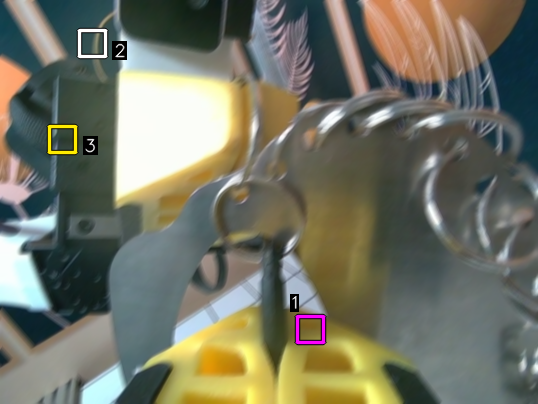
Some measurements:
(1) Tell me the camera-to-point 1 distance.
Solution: Approximately 77 mm
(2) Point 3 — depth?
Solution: Approximately 122 mm
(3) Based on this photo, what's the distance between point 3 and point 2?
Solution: Approximately 665 mm
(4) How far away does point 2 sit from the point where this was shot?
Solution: Approximately 651 mm
